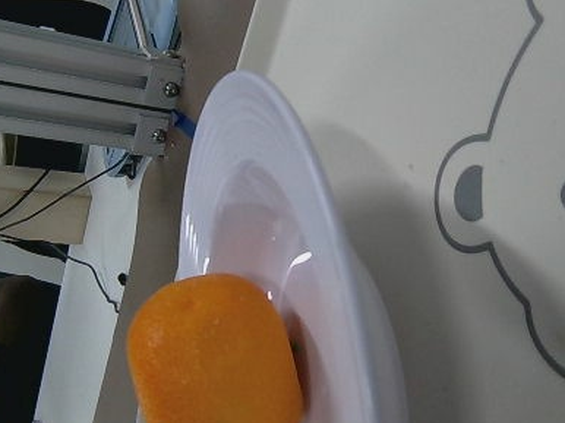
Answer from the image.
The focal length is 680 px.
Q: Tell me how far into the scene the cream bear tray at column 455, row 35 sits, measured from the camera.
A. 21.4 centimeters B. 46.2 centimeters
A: A
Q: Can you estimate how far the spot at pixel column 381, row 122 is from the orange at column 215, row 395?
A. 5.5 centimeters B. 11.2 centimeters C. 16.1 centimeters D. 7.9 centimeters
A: B
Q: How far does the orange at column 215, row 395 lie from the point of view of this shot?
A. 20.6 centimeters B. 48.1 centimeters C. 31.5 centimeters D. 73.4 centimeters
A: A
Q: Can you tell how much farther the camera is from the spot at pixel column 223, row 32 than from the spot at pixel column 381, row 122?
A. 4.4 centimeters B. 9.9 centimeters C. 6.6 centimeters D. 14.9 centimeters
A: D
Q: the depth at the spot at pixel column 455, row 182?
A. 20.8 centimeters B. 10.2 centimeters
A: A
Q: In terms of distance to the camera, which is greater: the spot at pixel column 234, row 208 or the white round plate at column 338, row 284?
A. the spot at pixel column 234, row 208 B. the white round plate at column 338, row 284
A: A
